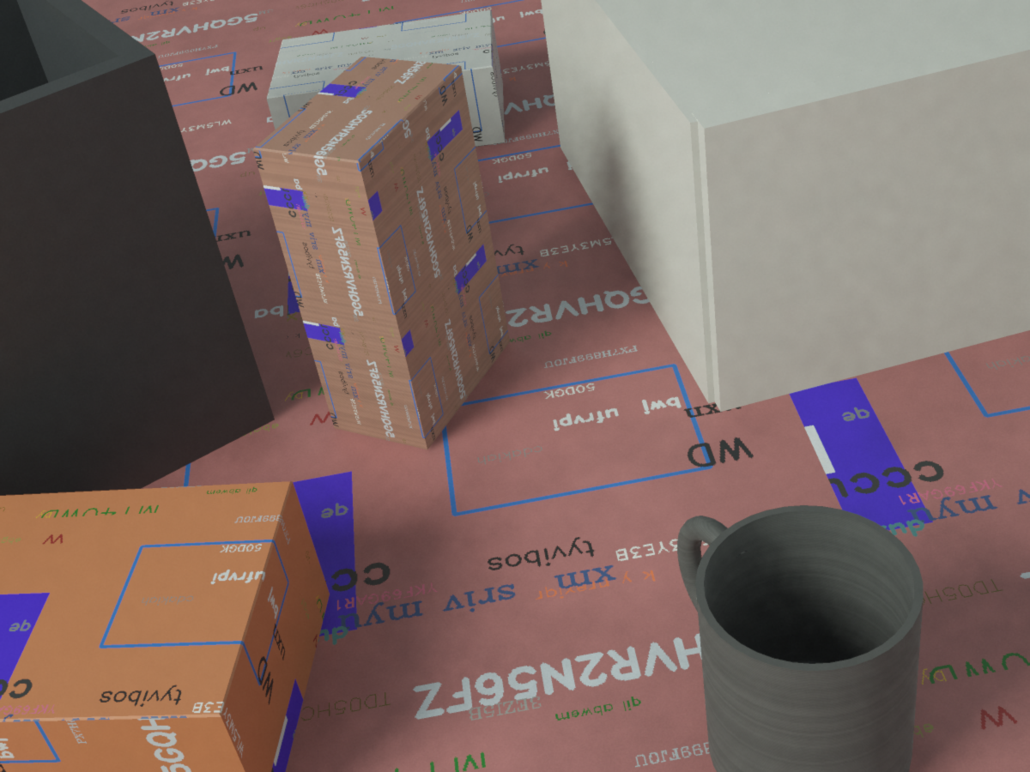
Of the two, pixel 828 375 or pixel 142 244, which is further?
pixel 828 375

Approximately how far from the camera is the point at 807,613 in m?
0.546

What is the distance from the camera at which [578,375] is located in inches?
29.27

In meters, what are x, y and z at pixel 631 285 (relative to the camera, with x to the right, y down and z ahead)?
(0.070, -0.060, 0.804)

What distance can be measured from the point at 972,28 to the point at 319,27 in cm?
68.1

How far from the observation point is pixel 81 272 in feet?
2.109

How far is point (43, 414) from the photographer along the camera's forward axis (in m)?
0.666

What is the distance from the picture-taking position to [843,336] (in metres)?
0.692

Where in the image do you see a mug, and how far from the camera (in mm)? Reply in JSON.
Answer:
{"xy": [807, 615], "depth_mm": 547}

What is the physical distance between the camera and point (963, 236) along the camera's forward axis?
67.1 cm

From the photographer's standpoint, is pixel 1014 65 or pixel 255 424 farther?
pixel 255 424

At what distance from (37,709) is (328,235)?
253 mm

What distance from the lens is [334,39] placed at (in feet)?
3.290

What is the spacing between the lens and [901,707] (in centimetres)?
48.2

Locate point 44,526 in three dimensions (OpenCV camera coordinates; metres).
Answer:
(-0.207, 0.062, 0.591)

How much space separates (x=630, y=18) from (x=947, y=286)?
21.5 centimetres

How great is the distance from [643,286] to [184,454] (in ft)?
0.919

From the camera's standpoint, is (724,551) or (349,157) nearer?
(724,551)
